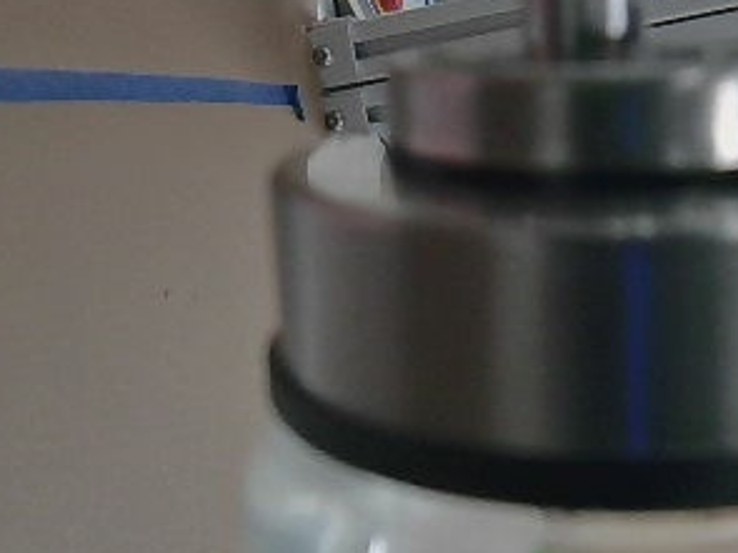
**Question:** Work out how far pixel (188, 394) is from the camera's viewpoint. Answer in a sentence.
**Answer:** Pixel (188, 394) lies at roughly 0.43 m from the camera.

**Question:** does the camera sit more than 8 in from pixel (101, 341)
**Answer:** Yep.

